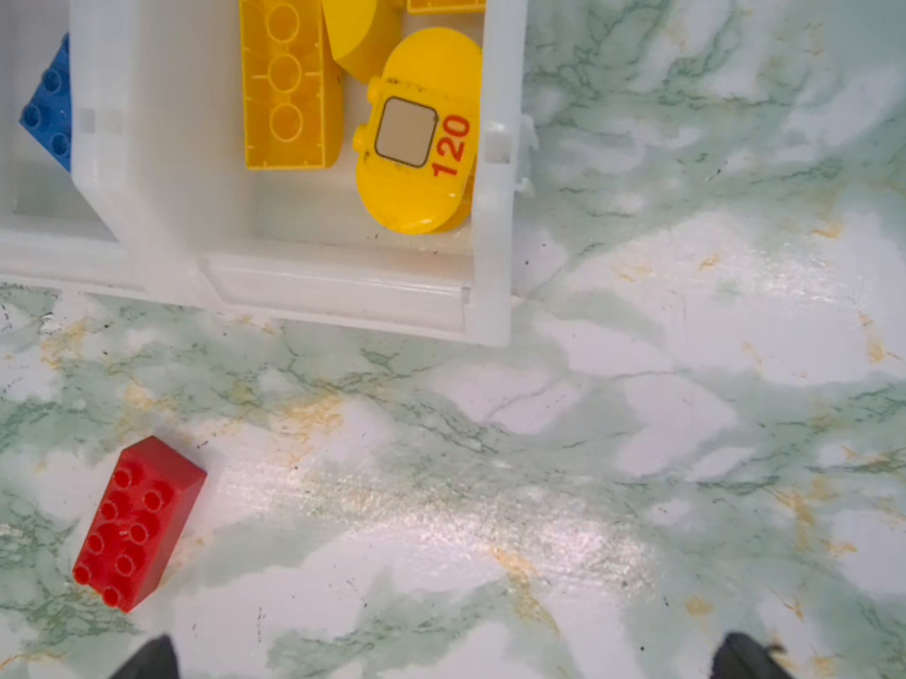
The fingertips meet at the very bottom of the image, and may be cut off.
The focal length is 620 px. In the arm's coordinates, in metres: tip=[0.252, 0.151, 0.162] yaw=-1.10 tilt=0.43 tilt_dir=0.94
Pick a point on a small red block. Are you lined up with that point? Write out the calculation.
Small red block: at (156, 480)
Where the gripper would land: (514, 419)
Gap right in the picture ≈ -0.150 m
Gap up in the picture ≈ -0.027 m
Picture right, in the arm's axes = (cos(yaw), sin(yaw)) = (cos(-1.10), sin(-1.10)) = (0.454, -0.891)
Picture up, in the arm's axes = (-sin(yaw), cos(yaw)) = (0.891, 0.454)
Move = gap right × picture right + gap up × picture up = -0.150 × (0.454, -0.891) + (-0.027) × (0.891, 0.454) = (-0.092, 0.121) m
Target = tip + move = (0.252, 0.151) + (-0.092, 0.121) = (0.160, 0.272) m
Length of the move = √((-0.092)² + 0.121²) = 0.152 m
Lined up (within 0.02 m)? 0.152 ≥ 0.02, so no
